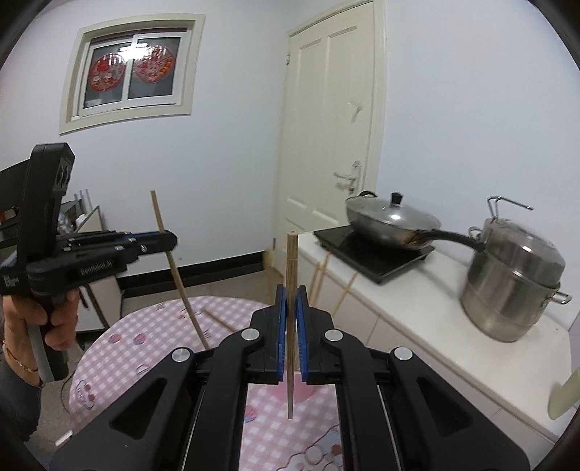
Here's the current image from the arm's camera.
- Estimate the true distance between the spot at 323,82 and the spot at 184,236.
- 147.0 cm
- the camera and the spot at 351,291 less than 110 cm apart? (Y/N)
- Y
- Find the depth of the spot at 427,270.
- 60.2 cm
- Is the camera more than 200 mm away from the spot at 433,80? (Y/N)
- Y
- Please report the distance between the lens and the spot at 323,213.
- 134.3 cm
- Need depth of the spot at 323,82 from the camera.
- 111.1 cm
